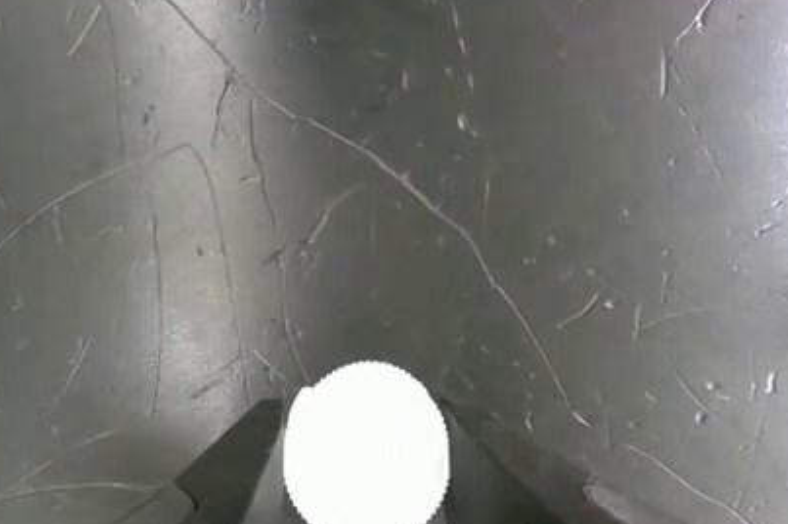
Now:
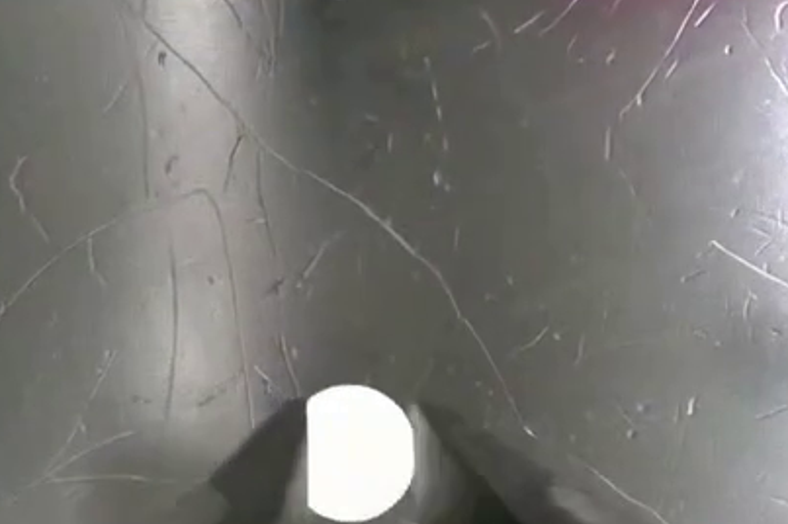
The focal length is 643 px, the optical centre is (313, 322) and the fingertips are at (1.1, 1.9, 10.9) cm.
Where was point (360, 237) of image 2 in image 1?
[373, 195]
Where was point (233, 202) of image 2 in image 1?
[223, 158]
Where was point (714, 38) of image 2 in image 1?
out of view
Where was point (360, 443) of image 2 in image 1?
[381, 424]
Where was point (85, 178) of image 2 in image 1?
[48, 137]
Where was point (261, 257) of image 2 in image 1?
[257, 221]
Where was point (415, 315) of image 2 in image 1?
[440, 285]
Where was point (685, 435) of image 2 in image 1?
[764, 417]
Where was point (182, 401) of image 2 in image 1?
[171, 394]
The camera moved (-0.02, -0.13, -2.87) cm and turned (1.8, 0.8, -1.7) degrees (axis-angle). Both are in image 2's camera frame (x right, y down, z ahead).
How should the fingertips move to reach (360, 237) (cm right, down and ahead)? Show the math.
Match in image 1: (373, 195)
Lens distortion: small
Corrected for the turn = (373, 195) rotated by (-1.8, -0.8, 1.7) degrees = (367, 218)
Shift in y = 218 - 237 = -19 px
Pixels from centre = 218 - 322 = -104 px
Depth = (focal length × move down - pixels from centre × move ahead) / shift = (643 × (-0.13) - (-104) × (-2.87)) / (-19) = (-83.59 - 298.48) / (-19) = -382.07 / (-19) = 20.1 cm
Right of the camera = (x - centre x) × depth / focal length = (360 - 313) × 20.1 / 643 = 1.5 cm
Down from the camera = (y - centre y) × depth / focal length = (237 - 322) × 20.1 / 643 = -2.7 cm
Offset = (right, down, depth) - fingertips = (1.5, -2.7, 20.1) - (1.1, 1.9, 10.9) = (0.4, -4.6, 9.2) cm
Would the fingertips close on that exact spot? no
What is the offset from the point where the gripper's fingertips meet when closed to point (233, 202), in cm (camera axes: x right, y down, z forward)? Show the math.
Match in image 1: (223, 158)
Lens distortion: small
Corrected for the turn = (223, 158) rotated by (-1.8, -0.8, 1.7) degrees = (219, 176)
Shift in y = 176 - 202 = -26 px
Pixels from centre = 176 - 322 = -146 px
Depth = (focal length × move down - pixels from centre × move ahead) / shift = (643 × (-0.13) - (-146) × (-2.87)) / (-26) = (-83.59 - 419.02) / (-26) = -502.61 / (-26) = 19.3 cm
Right of the camera = (x - centre x) × depth / focal length = (233 - 313) × 19.3 / 643 = -2.4 cm
Down from the camera = (y - centre y) × depth / focal length = (202 - 322) × 19.3 / 643 = -3.6 cm
Offset = (right, down, depth) - fingertips = (-2.4, -3.6, 19.3) - (1.1, 1.9, 10.9) = (-3.5, -5.5, 8.4) cm
Would the fingertips close on that exact spot? no
